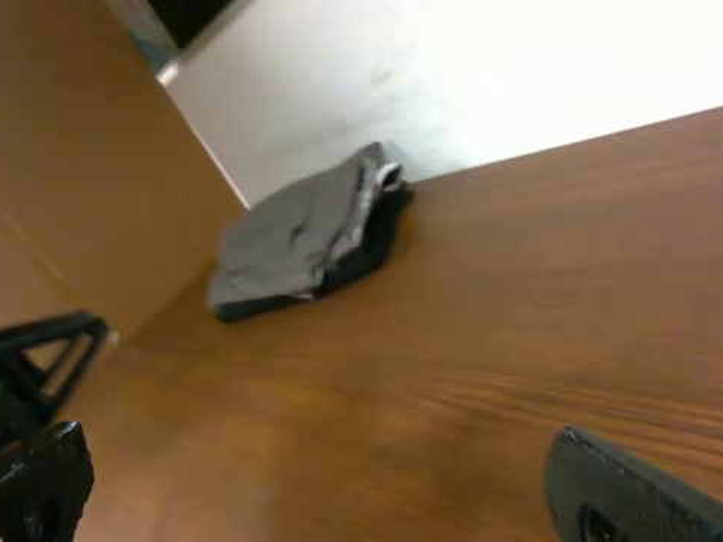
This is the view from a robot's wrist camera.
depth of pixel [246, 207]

1139mm.

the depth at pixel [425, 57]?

The camera is 671mm from pixel [425, 57].

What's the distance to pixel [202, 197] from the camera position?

The depth is 1065mm.

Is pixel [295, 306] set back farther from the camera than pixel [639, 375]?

yep

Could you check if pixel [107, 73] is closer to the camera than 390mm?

nope

